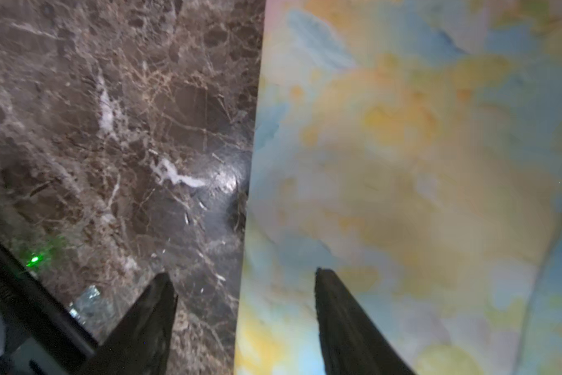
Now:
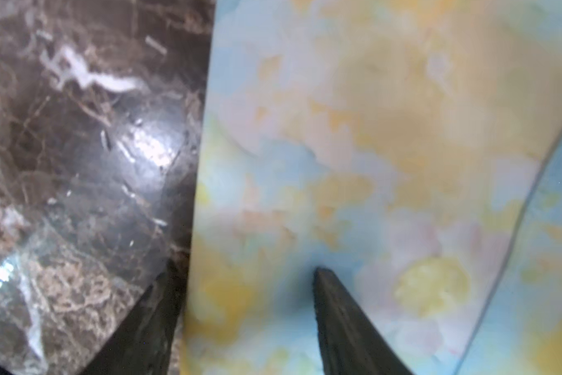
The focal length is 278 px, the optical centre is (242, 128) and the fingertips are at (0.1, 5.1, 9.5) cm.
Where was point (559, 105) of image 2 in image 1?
[545, 218]
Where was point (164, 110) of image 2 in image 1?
[222, 200]
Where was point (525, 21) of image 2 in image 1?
[507, 146]
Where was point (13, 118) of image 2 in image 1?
[134, 201]
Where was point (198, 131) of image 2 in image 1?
[245, 216]
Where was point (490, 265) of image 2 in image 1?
[502, 360]
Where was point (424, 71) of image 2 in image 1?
[413, 189]
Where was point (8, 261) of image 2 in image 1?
[127, 291]
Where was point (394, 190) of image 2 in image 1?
[398, 281]
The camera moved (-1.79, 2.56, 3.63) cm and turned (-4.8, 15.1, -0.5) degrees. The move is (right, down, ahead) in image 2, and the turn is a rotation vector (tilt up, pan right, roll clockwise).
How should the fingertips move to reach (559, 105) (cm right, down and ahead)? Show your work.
Match in image 1: (545, 218)
Lens distortion: small
With the camera's turn undone = (545, 218) rotated by (4.8, -15.1, 0.5) degrees = (414, 180)
Parallax in x = 414 − 559 = -145 px
Pixels from centre = 414 − 242 = 172 px
Depth = (focal length × move right − pixels from centre × move ahead) / parallax = (278 × (-1.79) − 172 × 3.63) / (-145) = (-497.62 − 624.36) / (-145) = -1121.98 / (-145) = 7.7 cm
Right of the camera = (x − centre x) × depth / focal length = (559 − 242) × 7.7 / 278 = 8.8 cm
Down from the camera = (y − centre y) × depth / focal length = (105 − 128) × 7.7 / 278 = -0.6 cm
Offset = (right, down, depth) − fingertips = (8.8, -0.6, 7.7) − (0.1, 5.1, 9.5) = (8.7, -5.7, -1.8) cm
Between the fingers? no
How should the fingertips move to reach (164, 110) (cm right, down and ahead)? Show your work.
Match in image 1: (222, 200)
Lens distortion: small, but non-square pixels can throw off triangulation
Estimated depth ≈ 8.8 cm
Right of the camera = (x − centre x) × depth / focal length = (164 − 242) × 8.8 / 278 = -2.5 cm
Down from the camera = (y − centre y) × depth / focal length = (110 − 128) × 8.8 / 278 = -0.6 cm
Offset = (right, down, depth) − fingertips = (-2.5, -0.6, 8.8) − (0.1, 5.1, 9.5) = (-2.6, -5.7, -0.7) cm
Between the fingers? no
